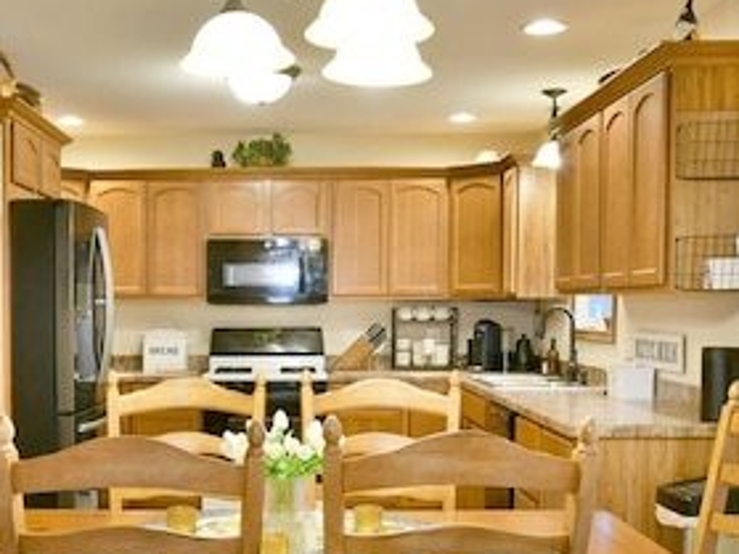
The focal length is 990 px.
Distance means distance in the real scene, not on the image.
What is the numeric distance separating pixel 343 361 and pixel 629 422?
2815 mm

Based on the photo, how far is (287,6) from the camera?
3.53m

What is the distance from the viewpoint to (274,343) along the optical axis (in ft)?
19.7

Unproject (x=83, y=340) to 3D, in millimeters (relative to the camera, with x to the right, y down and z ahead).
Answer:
(-1239, 273, 4155)

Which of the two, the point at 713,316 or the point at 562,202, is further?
the point at 562,202

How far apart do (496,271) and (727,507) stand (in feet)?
9.69

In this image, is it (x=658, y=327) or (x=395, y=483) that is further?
(x=658, y=327)

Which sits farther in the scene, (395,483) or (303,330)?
(303,330)

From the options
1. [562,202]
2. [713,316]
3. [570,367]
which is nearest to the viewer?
[713,316]

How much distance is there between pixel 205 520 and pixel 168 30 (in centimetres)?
220

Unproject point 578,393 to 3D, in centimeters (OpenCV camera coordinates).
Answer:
(96, 55, 471)

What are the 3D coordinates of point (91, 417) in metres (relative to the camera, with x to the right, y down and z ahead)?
(-1.22, 0.62, 4.20)

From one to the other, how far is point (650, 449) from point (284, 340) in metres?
3.05

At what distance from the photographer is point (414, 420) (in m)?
5.45

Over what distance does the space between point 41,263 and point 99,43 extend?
0.92 m

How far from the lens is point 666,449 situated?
3382mm

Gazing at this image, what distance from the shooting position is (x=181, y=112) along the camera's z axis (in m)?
5.42

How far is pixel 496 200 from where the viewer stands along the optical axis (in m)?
5.99

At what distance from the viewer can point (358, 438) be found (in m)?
2.59

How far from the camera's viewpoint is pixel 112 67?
4.35m

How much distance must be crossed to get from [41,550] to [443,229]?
15.6ft

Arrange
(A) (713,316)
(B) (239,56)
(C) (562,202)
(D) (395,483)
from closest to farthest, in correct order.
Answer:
(D) (395,483)
(B) (239,56)
(A) (713,316)
(C) (562,202)

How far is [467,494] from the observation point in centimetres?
526
